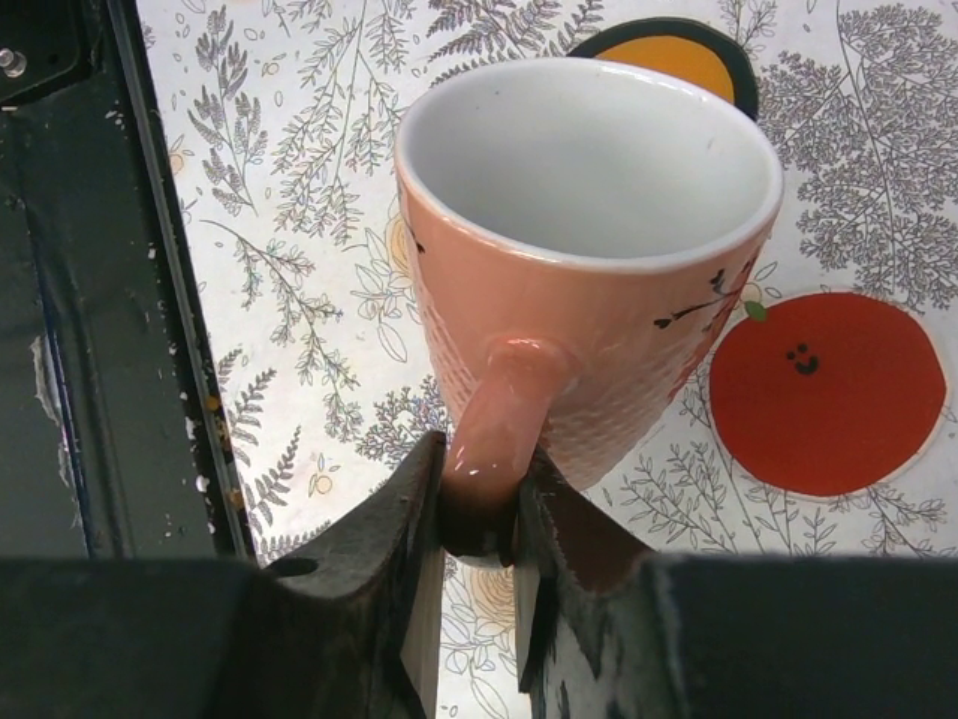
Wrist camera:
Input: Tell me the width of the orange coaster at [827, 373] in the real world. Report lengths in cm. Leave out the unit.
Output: 9
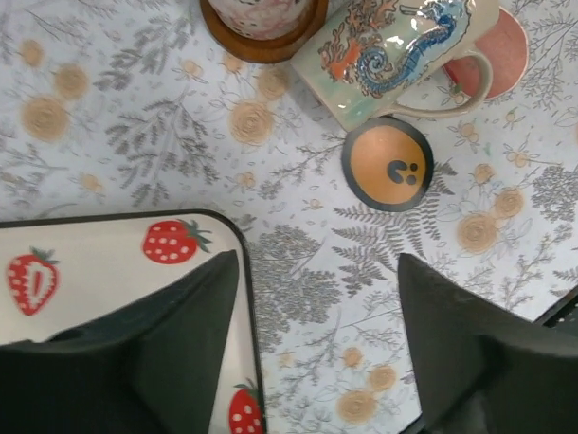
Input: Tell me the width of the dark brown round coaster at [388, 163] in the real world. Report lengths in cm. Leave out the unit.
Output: 9
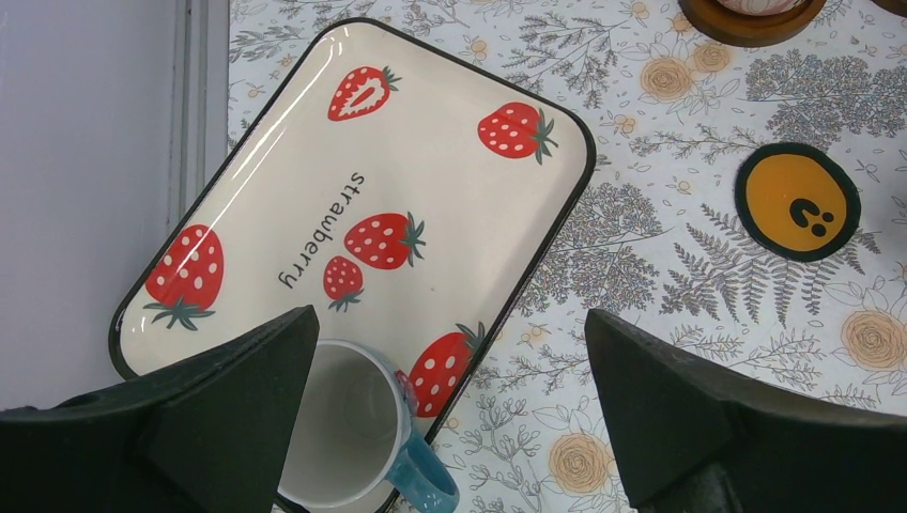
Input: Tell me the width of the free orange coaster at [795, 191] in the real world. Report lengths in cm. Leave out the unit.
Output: 9
